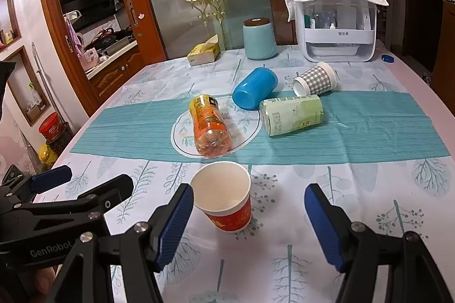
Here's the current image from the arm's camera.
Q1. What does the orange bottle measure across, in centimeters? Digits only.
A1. 5.5

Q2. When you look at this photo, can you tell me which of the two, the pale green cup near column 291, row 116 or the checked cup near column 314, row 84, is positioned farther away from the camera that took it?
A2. checked cup

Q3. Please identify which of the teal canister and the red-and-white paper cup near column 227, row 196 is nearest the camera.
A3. red-and-white paper cup

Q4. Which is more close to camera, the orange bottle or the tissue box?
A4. orange bottle

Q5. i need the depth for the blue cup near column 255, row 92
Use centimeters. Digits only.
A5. 41.7

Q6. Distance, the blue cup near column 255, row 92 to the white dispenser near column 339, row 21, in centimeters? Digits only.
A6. 38.6

